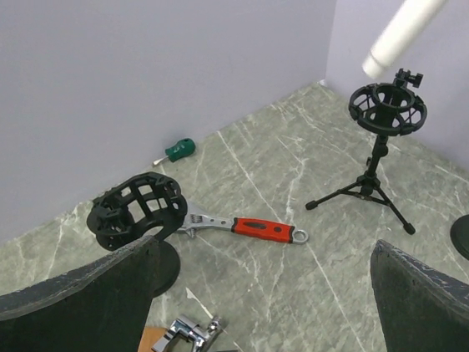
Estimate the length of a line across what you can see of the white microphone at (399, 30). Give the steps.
True size ~ 3.0 cm
Edges: (389, 22), (411, 41)
Size in the image = sqrt((411 - 389)**2 + (41 - 22)**2) = 29 px
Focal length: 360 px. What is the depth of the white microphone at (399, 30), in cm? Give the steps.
Distance = focal length * true size / size in the image = 360 * 3.0 / 29 = 37.2 cm
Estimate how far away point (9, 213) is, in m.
0.580
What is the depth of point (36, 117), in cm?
52.7
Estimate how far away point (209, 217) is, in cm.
64.1
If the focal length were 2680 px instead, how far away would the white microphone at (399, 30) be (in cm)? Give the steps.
Distance = focal length * true size / size in the image = 2680 * 3.0 / 29 = 277.2 cm
